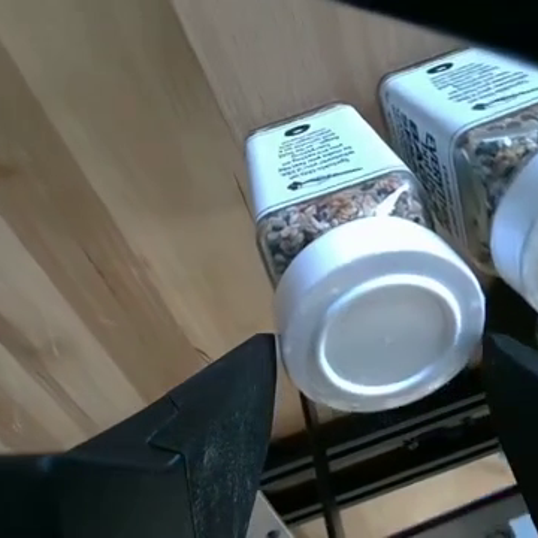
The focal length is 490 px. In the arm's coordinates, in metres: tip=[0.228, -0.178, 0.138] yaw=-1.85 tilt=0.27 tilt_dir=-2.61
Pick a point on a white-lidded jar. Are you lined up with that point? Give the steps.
White-lidded jar: pixel (363, 323)
Going straight down, the gripper lands at: (379, 354)
Offset right in the picture: about -0.005 m
Offset up in the picture: about 0.009 m
Picture right, in the arm's axes = (cos(yaw), sin(yaw)) = (cos(-1.85), sin(-1.85)) = (-0.276, -0.961)
Picture up, in the arm's axes = (-sin(yaw), cos(yaw)) = (0.961, -0.276)
Move = offset right * picture right + offset up * picture up = -0.005 * (-0.276, -0.961) + 0.009 * (0.961, -0.276) = (0.010, 0.002) m
New position = tip + move = (0.228, -0.178) + (0.010, 0.002) = (0.238, -0.176) m
Distance to move = sqrt(0.010^2 + 0.002^2) = 0.010 m
Lined up (within 0.02 m)? 0.010 < 0.02, so yes
